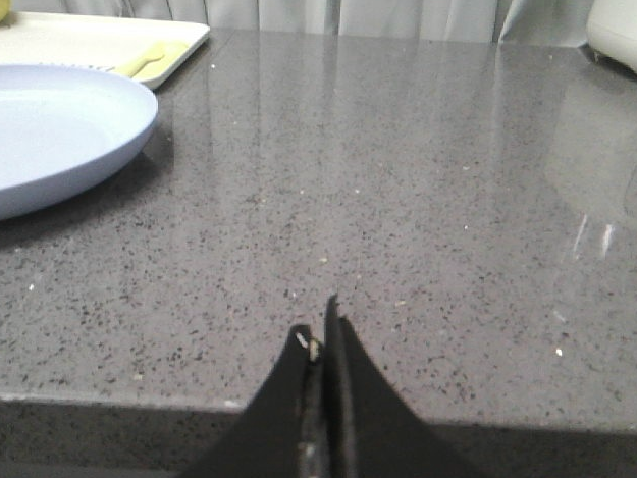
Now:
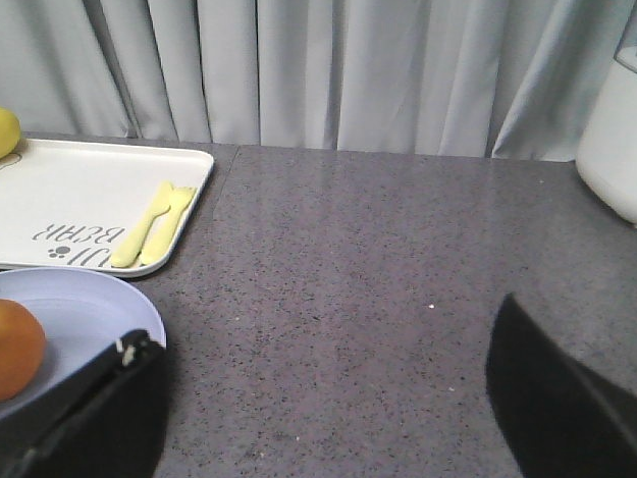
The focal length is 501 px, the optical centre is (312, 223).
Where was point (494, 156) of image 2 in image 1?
[502, 41]
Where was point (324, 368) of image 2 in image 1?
[327, 155]
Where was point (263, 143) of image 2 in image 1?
[262, 27]
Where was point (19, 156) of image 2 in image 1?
[10, 27]
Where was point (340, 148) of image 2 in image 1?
[342, 33]
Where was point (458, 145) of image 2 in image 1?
[464, 30]
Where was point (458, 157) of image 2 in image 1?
[463, 45]
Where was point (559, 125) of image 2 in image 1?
[567, 14]
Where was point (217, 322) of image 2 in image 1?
[212, 125]
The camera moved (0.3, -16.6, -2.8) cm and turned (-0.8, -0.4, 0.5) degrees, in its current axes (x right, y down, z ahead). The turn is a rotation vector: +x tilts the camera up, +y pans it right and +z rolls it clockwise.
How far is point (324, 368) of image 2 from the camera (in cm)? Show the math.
Same point in image 1: (327, 155)
Lens distortion: small
Corrected for the turn = (327, 155) rotated by (0.8, 0.4, -0.5) degrees = (330, 148)
Disparity in y = 148 - 368 = -220 px
Pixels from centre = 148 - 223 = -75 px
Depth = (focal length * move down - pixels from centre * move ahead) / disparity = (501 * (-16.6) - (-75) * (-2.8)) / (-220) = (-8316.6 - 210) / (-220) = -8526.6 / (-220) = 38.8 cm
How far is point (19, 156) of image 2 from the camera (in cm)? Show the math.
Same point in image 1: (10, 27)
Lens distortion: small
Corrected for the turn = (10, 27) rotated by (0.8, 0.4, -0.5) degrees = (11, 22)
Disparity in y = 22 - 156 = -134 px
Pixels from centre = 22 - 223 = -201 px
Depth = (focal length * move down - pixels from centre * move ahead) / disparity = (501 * (-16.6) - (-201) * (-2.8)) / (-134) = (-8316.6 - 562.8) / (-134) = -8879.4 / (-134) = 66.3 cm
